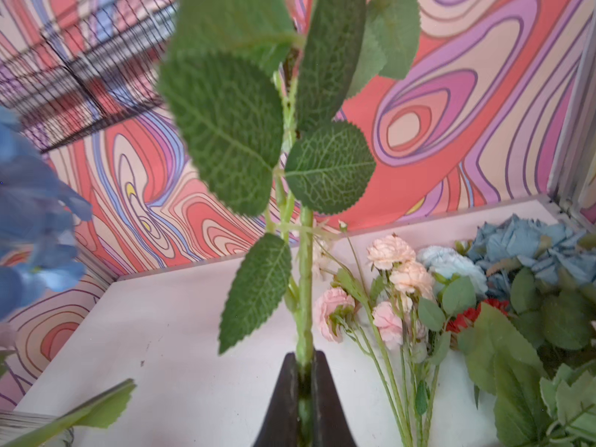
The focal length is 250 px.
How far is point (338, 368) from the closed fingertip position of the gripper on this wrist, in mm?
317

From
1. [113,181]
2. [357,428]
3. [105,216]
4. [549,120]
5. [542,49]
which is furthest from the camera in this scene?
[105,216]

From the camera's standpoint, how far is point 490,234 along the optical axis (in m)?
0.330

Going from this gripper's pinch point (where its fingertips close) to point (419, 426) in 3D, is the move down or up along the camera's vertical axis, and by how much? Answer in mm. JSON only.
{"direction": "down", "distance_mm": 163}

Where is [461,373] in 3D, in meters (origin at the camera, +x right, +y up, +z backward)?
(0.206, -0.177, -0.309)

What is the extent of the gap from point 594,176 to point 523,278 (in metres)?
0.294

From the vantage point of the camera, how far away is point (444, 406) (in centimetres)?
29.3

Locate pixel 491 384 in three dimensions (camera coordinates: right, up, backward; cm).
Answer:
(20.9, -16.2, -26.3)

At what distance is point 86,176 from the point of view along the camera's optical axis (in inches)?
24.65

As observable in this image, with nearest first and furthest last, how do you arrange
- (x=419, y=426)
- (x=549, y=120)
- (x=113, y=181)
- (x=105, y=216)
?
(x=419, y=426), (x=549, y=120), (x=113, y=181), (x=105, y=216)

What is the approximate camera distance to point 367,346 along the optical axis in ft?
1.192

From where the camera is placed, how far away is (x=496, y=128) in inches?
16.73

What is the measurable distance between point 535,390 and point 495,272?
11.9 centimetres

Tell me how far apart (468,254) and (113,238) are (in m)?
0.876

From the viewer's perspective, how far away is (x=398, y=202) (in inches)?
21.14

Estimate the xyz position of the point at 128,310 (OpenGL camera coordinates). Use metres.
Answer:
(-0.448, -0.214, -0.676)

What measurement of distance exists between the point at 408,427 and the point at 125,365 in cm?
54.8

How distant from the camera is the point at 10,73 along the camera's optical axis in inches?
19.51

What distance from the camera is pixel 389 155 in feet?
1.587

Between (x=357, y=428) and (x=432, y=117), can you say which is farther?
(x=432, y=117)

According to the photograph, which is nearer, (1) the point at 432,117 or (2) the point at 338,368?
(2) the point at 338,368

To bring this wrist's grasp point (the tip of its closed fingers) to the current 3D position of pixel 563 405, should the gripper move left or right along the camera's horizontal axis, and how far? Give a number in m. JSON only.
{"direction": "right", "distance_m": 0.225}

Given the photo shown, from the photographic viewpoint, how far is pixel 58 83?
0.459 metres

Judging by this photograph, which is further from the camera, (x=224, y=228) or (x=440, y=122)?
(x=224, y=228)

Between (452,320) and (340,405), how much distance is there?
308mm

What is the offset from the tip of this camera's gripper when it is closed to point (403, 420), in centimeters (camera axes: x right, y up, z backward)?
(12.0, -16.2, -18.9)

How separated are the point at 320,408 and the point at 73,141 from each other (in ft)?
2.445
